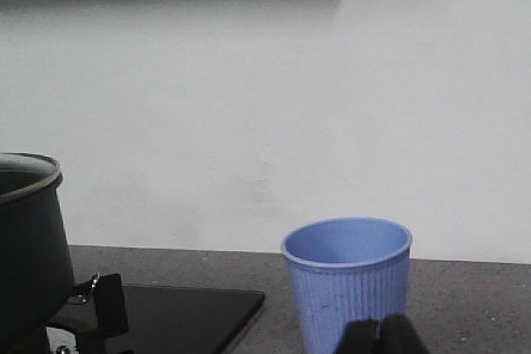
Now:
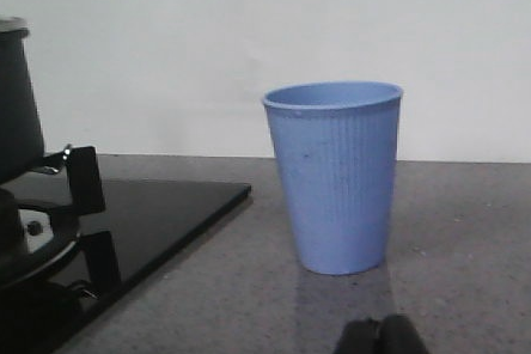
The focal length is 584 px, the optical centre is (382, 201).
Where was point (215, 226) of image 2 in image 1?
[232, 344]
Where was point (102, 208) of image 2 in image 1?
[125, 330]
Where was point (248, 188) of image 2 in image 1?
[261, 297]
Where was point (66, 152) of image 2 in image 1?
[94, 281]
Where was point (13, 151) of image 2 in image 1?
[48, 296]
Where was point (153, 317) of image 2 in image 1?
out of view
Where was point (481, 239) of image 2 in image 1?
out of view
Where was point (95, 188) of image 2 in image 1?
[120, 315]
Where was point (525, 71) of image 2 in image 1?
[525, 181]
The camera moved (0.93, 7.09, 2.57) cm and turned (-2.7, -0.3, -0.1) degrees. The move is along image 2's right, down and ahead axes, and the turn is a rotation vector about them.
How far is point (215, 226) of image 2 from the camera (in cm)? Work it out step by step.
Match in image 1: (232, 344)
Lens distortion: small
Corrected for the turn = (232, 344) rotated by (2.7, 0.3, 0.1) degrees = (237, 315)
Shift in y = 315 - 226 = 89 px
Pixels from centre = 315 - 201 = 114 px
Depth = (focal length * move down - pixels from centre * move ahead) / shift = (584 * 7.09 - 114 * 2.57) / 89 = (4140.56 - 292.98) / 89 = 3847.58 / 89 = 43.2 cm
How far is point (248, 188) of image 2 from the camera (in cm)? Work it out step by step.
Match in image 1: (261, 297)
Lens distortion: small
Corrected for the turn = (261, 297) rotated by (2.7, 0.3, 0.1) degrees = (265, 269)
Shift in y = 269 - 188 = 81 px
Pixels from centre = 269 - 201 = 68 px
Depth = (focal length * move down - pixels from centre * move ahead) / shift = (584 * 7.09 - 68 * 2.57) / 81 = (4140.56 - 174.76) / 81 = 3965.8 / 81 = 49.0 cm
